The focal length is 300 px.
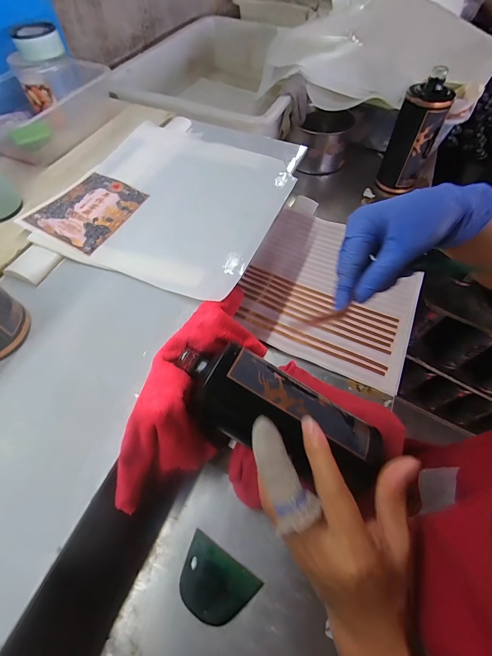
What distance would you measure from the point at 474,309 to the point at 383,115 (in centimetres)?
43.5

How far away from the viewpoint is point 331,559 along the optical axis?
185 mm

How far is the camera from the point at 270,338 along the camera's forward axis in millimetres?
445

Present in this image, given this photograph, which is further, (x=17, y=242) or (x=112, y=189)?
(x=112, y=189)

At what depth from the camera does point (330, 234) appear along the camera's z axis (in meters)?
0.57

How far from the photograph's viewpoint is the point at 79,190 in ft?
1.41

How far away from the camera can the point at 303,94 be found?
0.60 meters

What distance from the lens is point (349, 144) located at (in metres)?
0.72

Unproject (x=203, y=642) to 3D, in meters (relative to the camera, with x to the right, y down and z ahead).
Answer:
(-0.040, 0.296, 0.286)

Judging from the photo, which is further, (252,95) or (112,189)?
(252,95)

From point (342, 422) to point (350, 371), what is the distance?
16.8cm

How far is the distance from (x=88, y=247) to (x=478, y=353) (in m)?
0.81

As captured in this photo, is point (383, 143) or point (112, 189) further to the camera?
point (383, 143)

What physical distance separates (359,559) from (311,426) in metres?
0.08

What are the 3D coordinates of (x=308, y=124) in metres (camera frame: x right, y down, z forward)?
(0.148, -0.479, 0.717)

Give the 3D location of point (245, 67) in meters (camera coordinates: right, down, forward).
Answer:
(-0.002, -0.721, 0.842)

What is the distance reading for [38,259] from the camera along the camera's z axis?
14.37 inches

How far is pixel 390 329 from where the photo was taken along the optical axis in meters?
0.46

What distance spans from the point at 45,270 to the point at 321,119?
65.1 cm

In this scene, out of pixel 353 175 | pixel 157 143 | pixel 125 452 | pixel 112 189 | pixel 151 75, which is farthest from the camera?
pixel 151 75

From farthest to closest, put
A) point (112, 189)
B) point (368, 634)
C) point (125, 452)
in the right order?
point (112, 189) > point (125, 452) > point (368, 634)

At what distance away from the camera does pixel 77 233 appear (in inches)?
15.34

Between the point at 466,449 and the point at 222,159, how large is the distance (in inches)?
20.14
